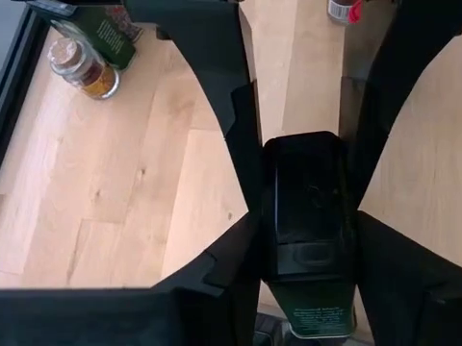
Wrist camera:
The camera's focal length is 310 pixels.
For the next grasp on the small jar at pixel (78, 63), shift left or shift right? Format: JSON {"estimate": "left"}
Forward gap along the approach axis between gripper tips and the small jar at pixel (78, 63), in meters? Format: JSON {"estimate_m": 0.213}
